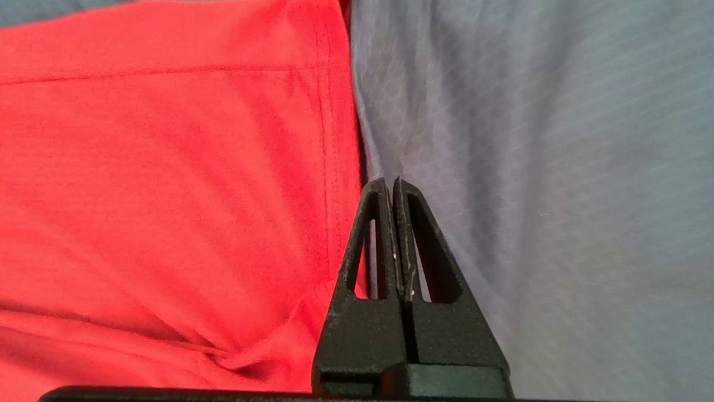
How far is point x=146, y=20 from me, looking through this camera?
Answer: approximately 0.196 metres
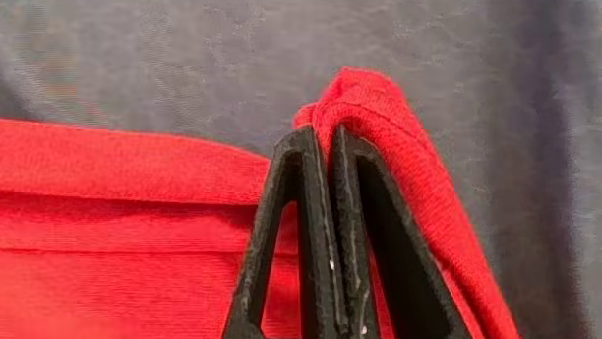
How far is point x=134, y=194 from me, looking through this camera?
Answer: approximately 0.118 metres
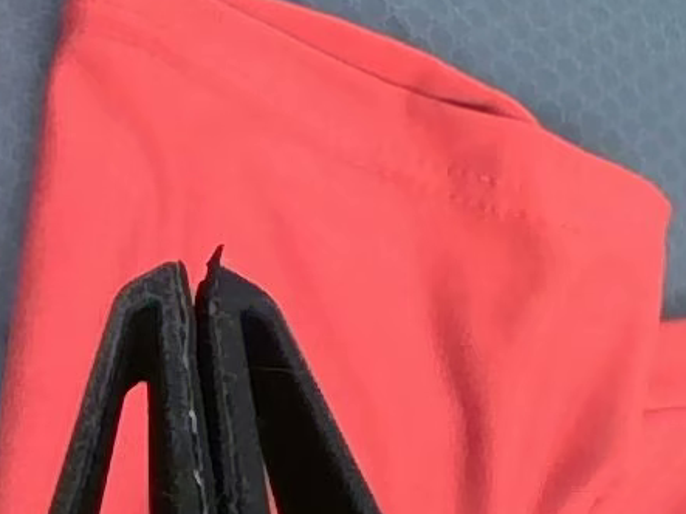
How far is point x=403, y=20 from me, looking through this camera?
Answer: approximately 0.267 metres
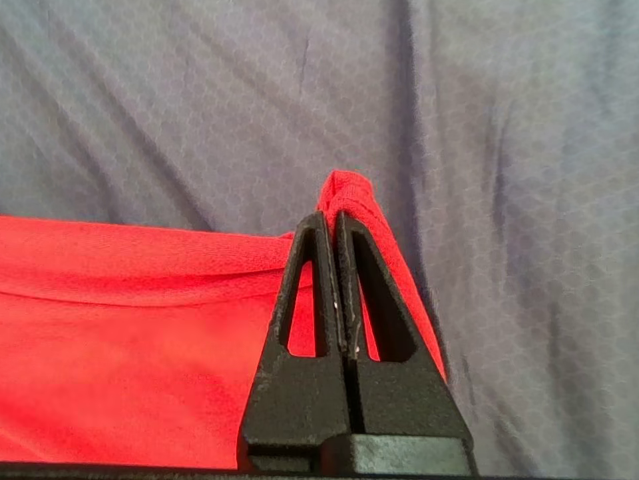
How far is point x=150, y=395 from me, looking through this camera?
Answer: approximately 0.171 metres
